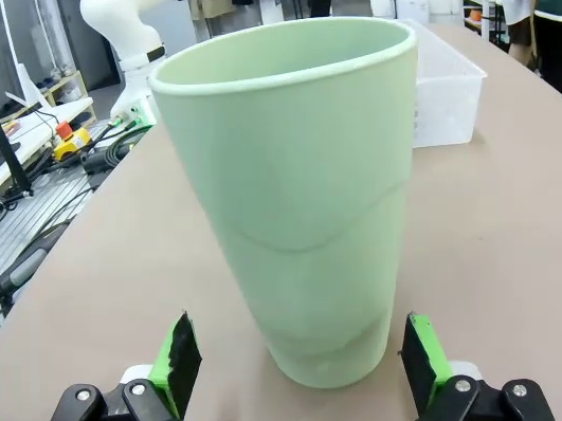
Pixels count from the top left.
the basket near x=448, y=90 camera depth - 12.1in
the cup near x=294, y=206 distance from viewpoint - 4.2in
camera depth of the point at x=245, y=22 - 145.4in
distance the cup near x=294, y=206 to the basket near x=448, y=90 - 10.6in
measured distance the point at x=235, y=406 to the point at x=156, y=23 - 165.9in
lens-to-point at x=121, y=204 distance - 14.6in
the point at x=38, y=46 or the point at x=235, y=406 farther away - the point at x=38, y=46
